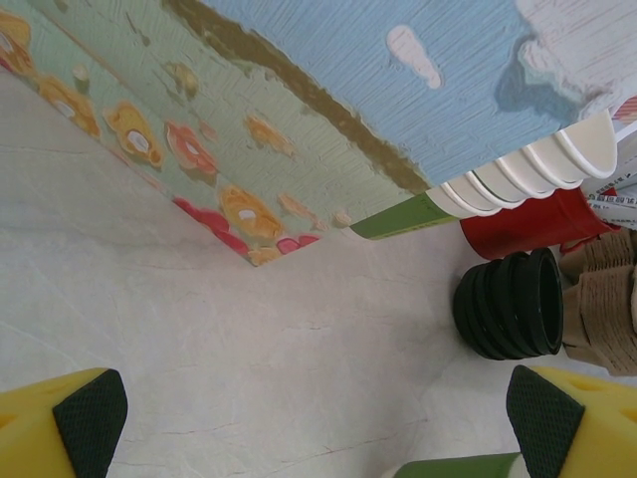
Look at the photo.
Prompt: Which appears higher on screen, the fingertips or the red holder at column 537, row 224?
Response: The red holder at column 537, row 224 is higher in the picture.

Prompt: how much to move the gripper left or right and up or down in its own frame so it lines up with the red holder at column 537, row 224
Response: Shift 21.0 cm right and 7.3 cm down.

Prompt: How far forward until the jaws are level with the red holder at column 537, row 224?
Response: Still 26.3 cm.

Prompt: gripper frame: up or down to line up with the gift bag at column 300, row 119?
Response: Move the gripper up.

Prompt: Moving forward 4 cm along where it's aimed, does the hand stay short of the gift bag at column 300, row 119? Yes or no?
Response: Yes

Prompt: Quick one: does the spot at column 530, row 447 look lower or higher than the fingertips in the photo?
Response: In the photo, the spot at column 530, row 447 appears lower than the fingertips.

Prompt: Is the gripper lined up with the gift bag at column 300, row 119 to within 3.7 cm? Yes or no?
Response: No

